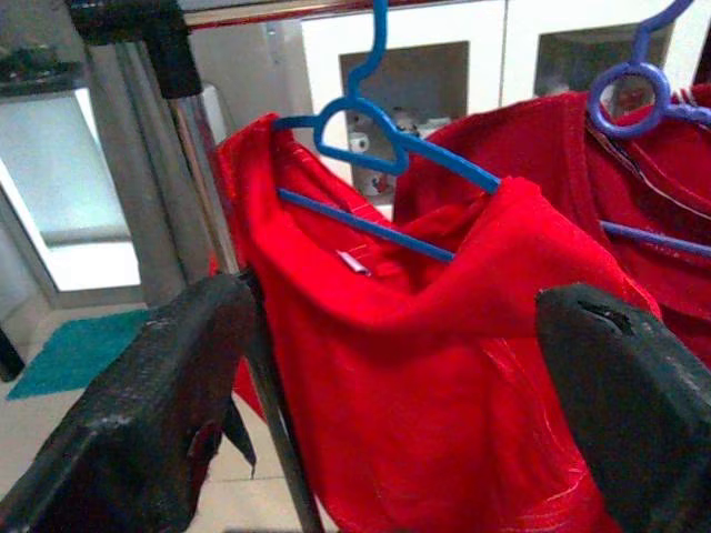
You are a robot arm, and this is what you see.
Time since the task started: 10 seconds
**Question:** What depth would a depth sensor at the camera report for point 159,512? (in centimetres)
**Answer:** 6.5

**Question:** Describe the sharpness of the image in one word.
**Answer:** Soft

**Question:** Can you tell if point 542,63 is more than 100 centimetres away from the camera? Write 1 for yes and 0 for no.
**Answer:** 0

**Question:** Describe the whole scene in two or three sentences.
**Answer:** A bright red garment hangs from a blue hanger, with a darker red garment on a purple hanger beside it. A metal pole with a black top stands to the left. Behind them are white-framed cabinets with glass panels, a grey curtain and a green mat on a tiled floor.

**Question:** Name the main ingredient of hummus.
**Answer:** Chickpeas

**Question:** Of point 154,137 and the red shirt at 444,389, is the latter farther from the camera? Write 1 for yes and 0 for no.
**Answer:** 0

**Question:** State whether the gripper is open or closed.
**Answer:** The gripper is open.

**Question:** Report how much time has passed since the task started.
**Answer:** 10 seconds

